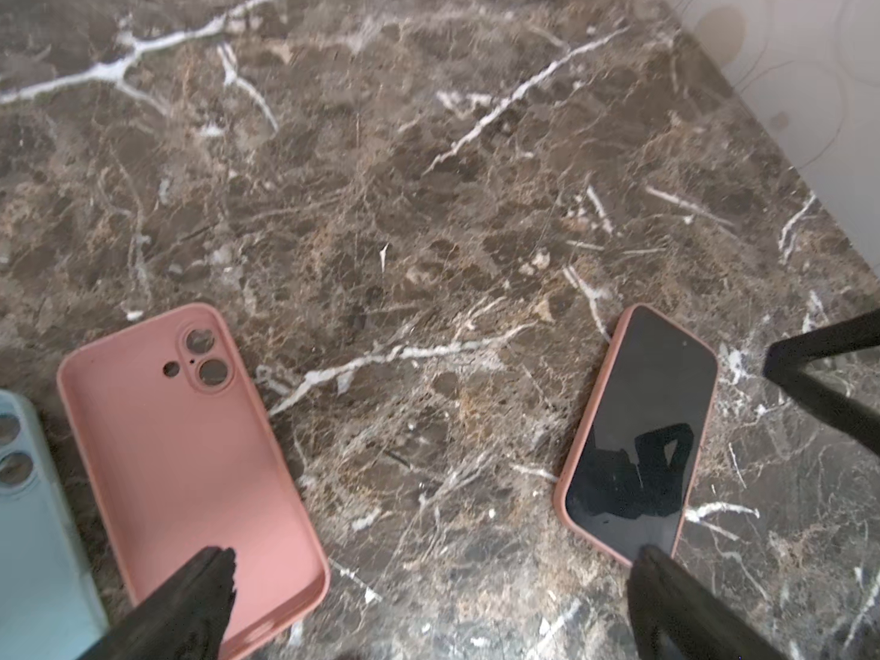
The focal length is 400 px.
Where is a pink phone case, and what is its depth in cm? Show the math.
Position in the image: (187, 472)
Opposite edges: (125, 330), (257, 647)
Apparent size = sqrt((257 - 125)^2 + (647 - 330)^2) = 343 px
Real size ≈ 15.4 cm
Distance from the camera = focal length * real size / apparent size = 400 * 15.4 / 343 = 18.0 cm
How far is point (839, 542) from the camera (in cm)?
27.0
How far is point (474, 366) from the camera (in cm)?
24.4
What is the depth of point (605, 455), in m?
0.237
